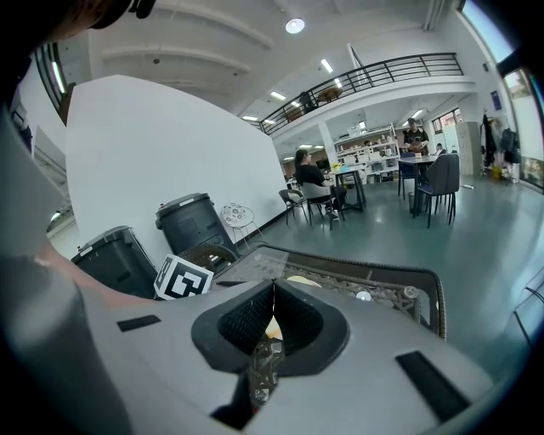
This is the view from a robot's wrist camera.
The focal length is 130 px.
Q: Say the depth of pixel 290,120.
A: 429.7 centimetres
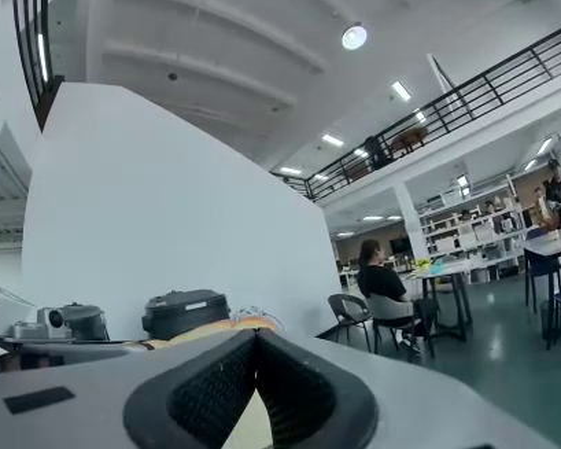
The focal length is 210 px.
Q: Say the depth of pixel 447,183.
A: 513.0 centimetres
